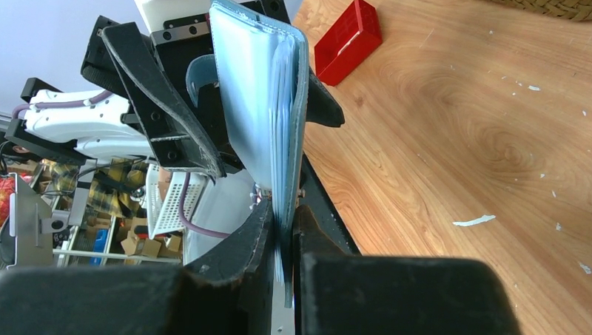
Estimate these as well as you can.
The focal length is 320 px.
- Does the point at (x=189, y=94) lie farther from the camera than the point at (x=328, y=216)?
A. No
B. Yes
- A
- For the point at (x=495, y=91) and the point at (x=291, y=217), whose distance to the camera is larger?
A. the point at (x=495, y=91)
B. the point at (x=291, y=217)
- A
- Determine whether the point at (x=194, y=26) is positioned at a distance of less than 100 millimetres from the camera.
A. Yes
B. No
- B
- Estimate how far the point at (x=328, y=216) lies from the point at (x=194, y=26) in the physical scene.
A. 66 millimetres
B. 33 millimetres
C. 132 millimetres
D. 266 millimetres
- D
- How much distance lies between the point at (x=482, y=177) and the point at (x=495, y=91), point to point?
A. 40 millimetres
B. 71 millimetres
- B
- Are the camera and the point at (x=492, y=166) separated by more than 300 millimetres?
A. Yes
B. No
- B
